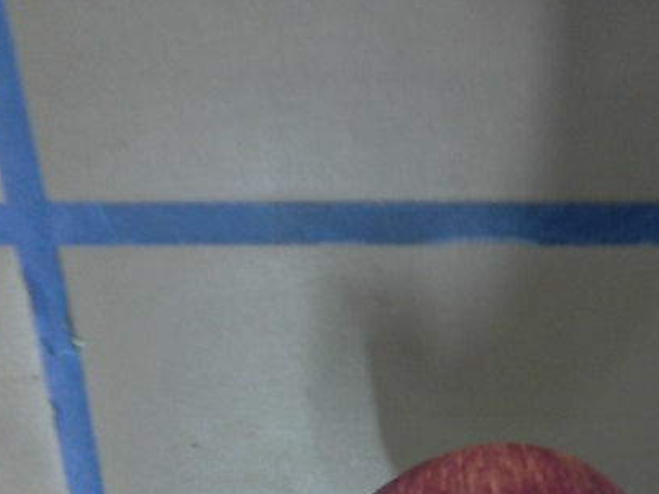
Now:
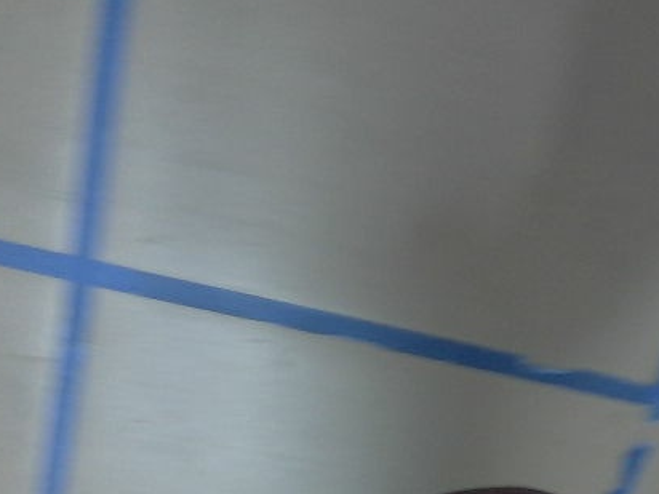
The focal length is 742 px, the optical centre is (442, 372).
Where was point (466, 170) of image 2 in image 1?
out of view
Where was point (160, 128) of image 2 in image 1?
out of view
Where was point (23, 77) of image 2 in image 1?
out of view
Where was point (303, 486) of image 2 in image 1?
out of view
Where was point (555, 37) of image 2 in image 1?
out of view
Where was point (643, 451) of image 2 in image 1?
out of view
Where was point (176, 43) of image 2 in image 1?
out of view
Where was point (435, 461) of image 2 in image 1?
out of view
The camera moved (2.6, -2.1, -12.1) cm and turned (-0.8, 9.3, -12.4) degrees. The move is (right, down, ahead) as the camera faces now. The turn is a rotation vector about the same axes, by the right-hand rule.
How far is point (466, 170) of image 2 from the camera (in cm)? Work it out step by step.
Match in image 1: out of view, so can't triangulate
Depth: about 27.6 cm
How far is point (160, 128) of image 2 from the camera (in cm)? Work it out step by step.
Match in image 1: out of view, so can't triangulate
Depth: about 26.3 cm
